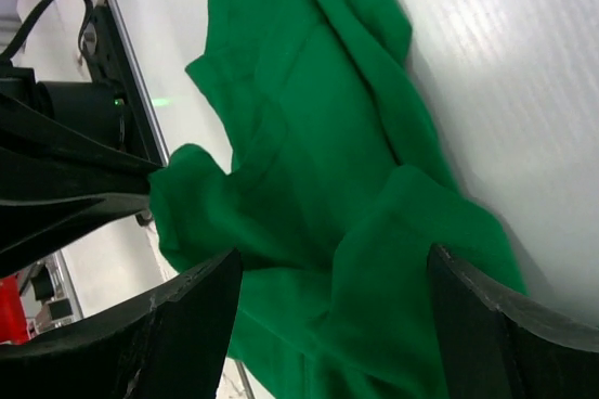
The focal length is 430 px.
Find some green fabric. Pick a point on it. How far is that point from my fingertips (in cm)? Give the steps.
Where the fingertips would meet: pixel (333, 256), depth ≈ 14.9 cm
Green fabric: pixel (338, 196), depth ≈ 19.8 cm
Forward = object depth - fingertip depth = 19.8 - 14.9 = 4.9 cm
Right of the fingertips ≈ 0.1 cm
Down from the fingertips ≈ -2.1 cm
Distance = √(forward² + right² + down²) = √(4.9² + 0.1² + (-2.1)²) = 5.3 cm
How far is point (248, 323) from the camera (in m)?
0.291
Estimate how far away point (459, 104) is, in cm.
16.7
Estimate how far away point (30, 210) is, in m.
0.162
